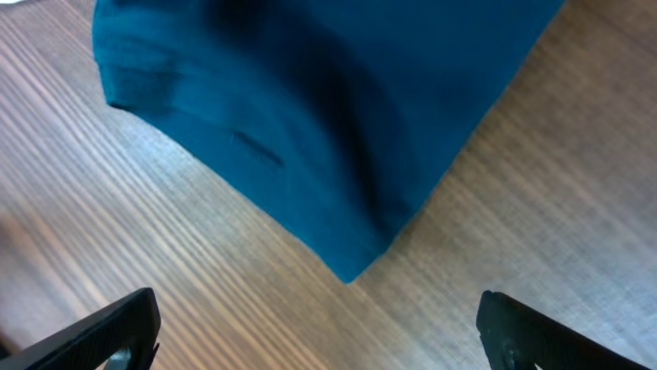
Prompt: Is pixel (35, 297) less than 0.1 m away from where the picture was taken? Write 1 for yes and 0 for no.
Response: 0

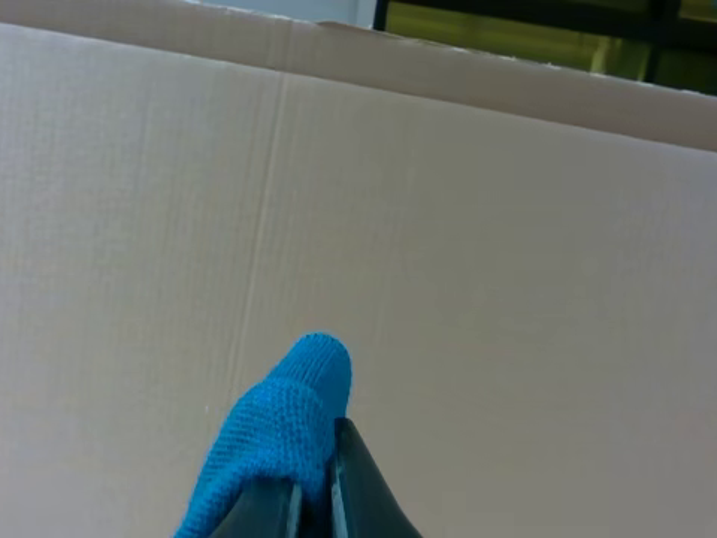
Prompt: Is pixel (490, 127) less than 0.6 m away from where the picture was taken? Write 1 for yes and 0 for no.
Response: 1

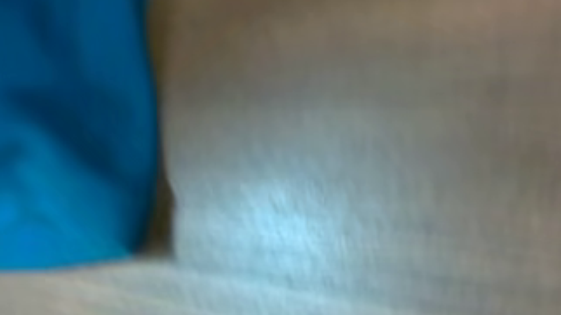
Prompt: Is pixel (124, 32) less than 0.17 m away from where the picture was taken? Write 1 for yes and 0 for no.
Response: 0

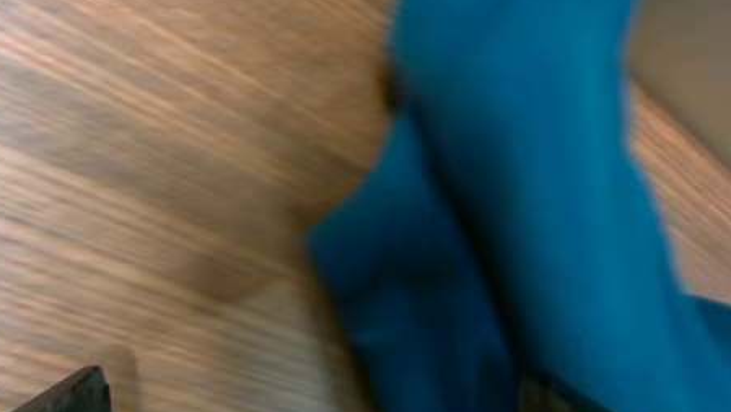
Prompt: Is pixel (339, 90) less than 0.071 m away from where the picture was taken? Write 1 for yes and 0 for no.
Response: 0

